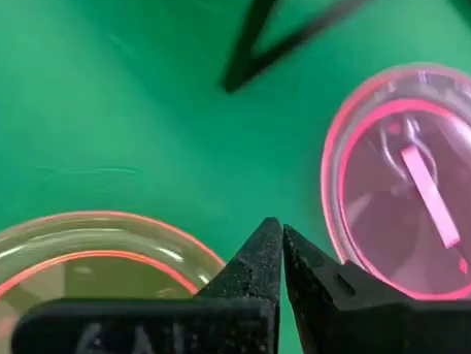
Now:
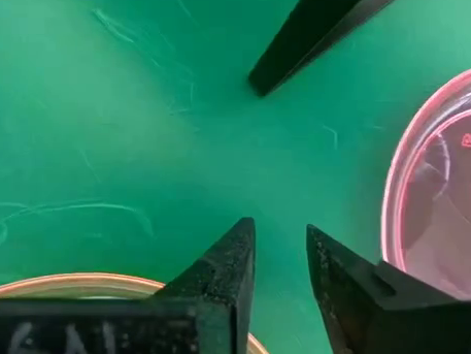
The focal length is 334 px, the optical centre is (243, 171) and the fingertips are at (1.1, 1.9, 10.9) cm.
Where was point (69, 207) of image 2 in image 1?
[91, 170]
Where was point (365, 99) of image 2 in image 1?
[312, 97]
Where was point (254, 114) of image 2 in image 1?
[225, 107]
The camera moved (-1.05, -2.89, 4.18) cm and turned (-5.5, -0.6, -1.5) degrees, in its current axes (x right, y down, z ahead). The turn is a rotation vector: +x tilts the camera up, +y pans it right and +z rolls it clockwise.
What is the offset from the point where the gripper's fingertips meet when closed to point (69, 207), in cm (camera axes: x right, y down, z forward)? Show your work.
Match in image 1: (91, 170)
Lens distortion: small
Corrected for the turn = (91, 170) rotated by (5.5, 0.6, 1.5) degrees = (95, 134)
Shift in y = 134 - 207 = -73 px
Pixels from centre = 134 - 171 = -37 px
Depth = (focal length * move down - pixels from centre * move ahead) / shift = (334 * (-2.89) - (-37) * 4.18) / (-73) = (-965.26 - (-154.66)) / (-73) = -810.6 / (-73) = 11.1 cm
Right of the camera = (x - centre x) * depth / focal length = (69 - 243) * 11.1 / 334 = -5.8 cm
Down from the camera = (y - centre y) * depth / focal length = (207 - 171) * 11.1 / 334 = 1.2 cm
From the fingertips = (right, down, depth) - fingertips = (-5.8, 1.2, 11.1) - (1.1, 1.9, 10.9) = (-6.9, -0.7, 0.2) cm
Would closing now pinch that exact spot? no
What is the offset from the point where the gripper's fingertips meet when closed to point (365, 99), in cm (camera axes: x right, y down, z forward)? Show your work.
Match in image 1: (312, 97)
Lens distortion: small
Corrected for the turn = (312, 97) rotated by (5.5, 0.6, 1.5) degrees = (320, 64)
Shift in x = 320 - 365 = -45 px
Pixels from centre = 320 - 243 = 77 px
Depth = (focal length * move right - pixels from centre * move ahead) / shift = (334 * (-1.05) - 77 * 4.18) / (-45) = (-350.7 - 321.86) / (-45) = -672.56 / (-45) = 14.9 cm
Right of the camera = (x - centre x) * depth / focal length = (365 - 243) * 14.9 / 334 = 5.4 cm
Down from the camera = (y - centre y) * depth / focal length = (99 - 171) * 14.9 / 334 = -3.2 cm
From the fingertips = (right, down, depth) - fingertips = (5.4, -3.2, 14.9) - (1.1, 1.9, 10.9) = (4.3, -5.1, 4.0) cm
Would closing now pinch that exact spot? no
